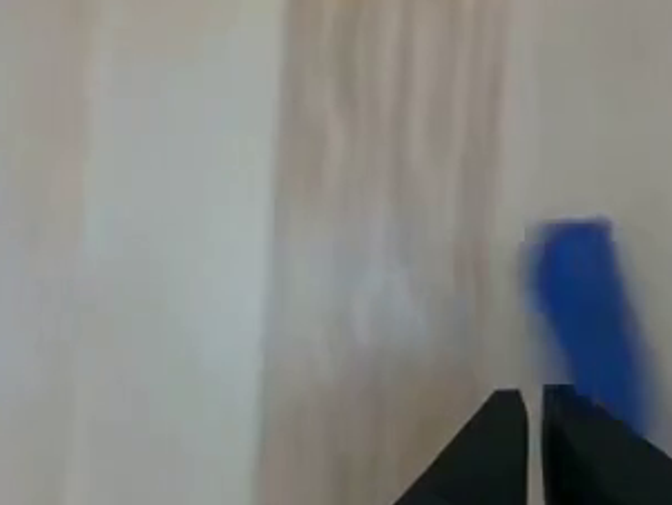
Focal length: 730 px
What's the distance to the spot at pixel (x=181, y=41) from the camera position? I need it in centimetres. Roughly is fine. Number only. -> 16
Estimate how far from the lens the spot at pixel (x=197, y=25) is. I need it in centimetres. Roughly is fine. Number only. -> 16
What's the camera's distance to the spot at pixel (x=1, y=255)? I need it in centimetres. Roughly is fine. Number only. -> 17
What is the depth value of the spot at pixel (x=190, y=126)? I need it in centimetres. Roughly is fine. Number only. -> 16
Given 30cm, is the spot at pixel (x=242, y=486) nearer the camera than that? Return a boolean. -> true
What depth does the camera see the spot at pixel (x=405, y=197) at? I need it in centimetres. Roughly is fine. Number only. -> 15
